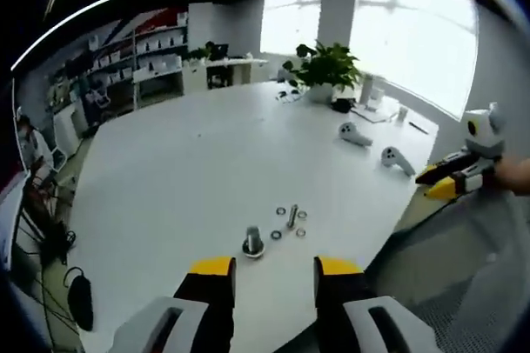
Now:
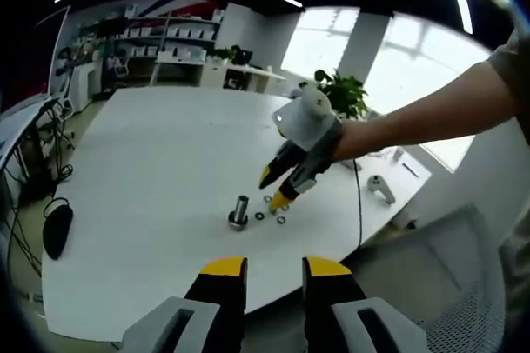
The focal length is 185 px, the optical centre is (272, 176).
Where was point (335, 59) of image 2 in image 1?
[313, 29]
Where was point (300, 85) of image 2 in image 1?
[285, 66]
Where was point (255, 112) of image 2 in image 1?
[245, 107]
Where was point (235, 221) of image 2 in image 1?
[250, 252]
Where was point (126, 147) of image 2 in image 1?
[120, 191]
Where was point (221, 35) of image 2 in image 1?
[191, 36]
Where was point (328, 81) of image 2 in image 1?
[312, 54]
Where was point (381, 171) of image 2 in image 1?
[392, 139]
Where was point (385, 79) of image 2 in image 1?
[369, 38]
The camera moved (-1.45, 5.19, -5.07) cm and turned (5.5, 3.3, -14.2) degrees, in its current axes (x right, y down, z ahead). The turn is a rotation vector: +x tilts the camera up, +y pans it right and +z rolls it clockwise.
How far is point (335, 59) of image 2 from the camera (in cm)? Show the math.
In image 1: (313, 29)
Lens distortion: too large to triangulate
Depth: about 287.4 cm
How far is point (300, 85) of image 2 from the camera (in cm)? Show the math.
In image 1: (285, 66)
Lens distortion: too large to triangulate
Depth: about 99.3 cm
